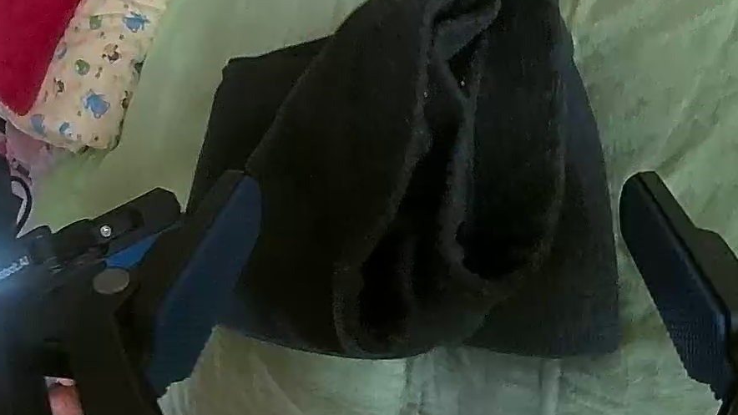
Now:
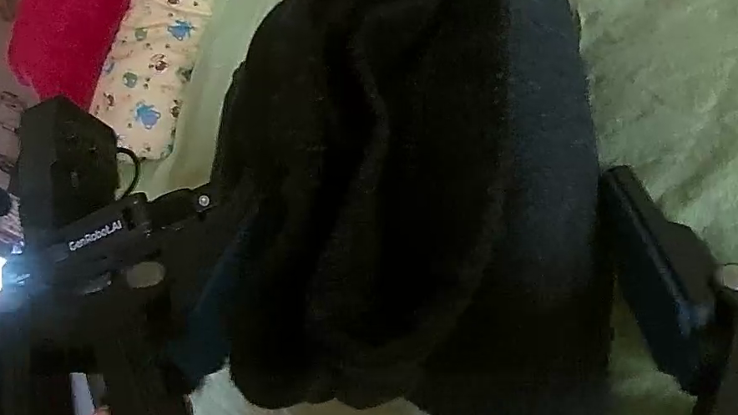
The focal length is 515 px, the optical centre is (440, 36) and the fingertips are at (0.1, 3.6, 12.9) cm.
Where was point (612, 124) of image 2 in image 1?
[606, 120]
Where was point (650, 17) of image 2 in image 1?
[634, 41]
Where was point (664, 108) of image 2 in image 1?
[648, 108]
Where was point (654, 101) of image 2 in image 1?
[640, 103]
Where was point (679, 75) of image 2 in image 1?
[659, 85]
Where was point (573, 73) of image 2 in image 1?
[578, 82]
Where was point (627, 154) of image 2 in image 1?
[617, 141]
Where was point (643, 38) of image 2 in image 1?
[628, 57]
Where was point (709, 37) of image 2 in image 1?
[682, 58]
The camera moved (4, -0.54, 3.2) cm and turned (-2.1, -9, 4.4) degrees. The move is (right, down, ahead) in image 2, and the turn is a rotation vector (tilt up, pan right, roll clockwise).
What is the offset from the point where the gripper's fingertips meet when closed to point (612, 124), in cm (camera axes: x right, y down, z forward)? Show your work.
Match in image 1: (606, 120)
Lens distortion: small
Without the rotation = (606, 120) rotated by (2.1, 9, -4.4) degrees = (705, 89)
Parallax in x = 705 − 612 = 93 px
Pixels from centre = 705 − 440 = 265 px
Depth = (focal length × move right − pixels from centre × move ahead) / parallax = (515 × 4 − 265 × 3.2) / 93 = (2060 − 848) / 93 = 1212 / 93 = 13.0 cm
Right of the camera ≈ 4.6 cm
Down from the camera ≈ 2.4 cm
From the fingertips = (right, down, depth) − fingertips = (4.6, 2.4, 13.0) − (0.1, 3.6, 12.9) = (4.5, -1.2, 0.1) cm
Between the fingers? maybe
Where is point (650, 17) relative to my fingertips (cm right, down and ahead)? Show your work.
Match in image 1: (634, 41)
Lens distortion: small
Without the rotation = (634, 41) rotated by (2.1, 9, -4.4) degrees = (732, 2)
Parallax in x = 732 − 650 = 82 px
Pixels from centre = 732 − 440 = 292 px
Depth = (focal length × move right − pixels from centre × move ahead) / parallax = (515 × 4 − 292 × 3.2) / 82 = (2060 − 934.4) / 82 = 1125.6 / 82 = 13.7 cm
Right of the camera ≈ 6.0 cm
Down from the camera ≈ -0.5 cm
From the fingertips = (right, down, depth) − fingertips = (6.0, -0.5, 13.7) − (0.1, 3.6, 12.9) = (5.9, -4.1, 0.8) cm
Between the fingers? no
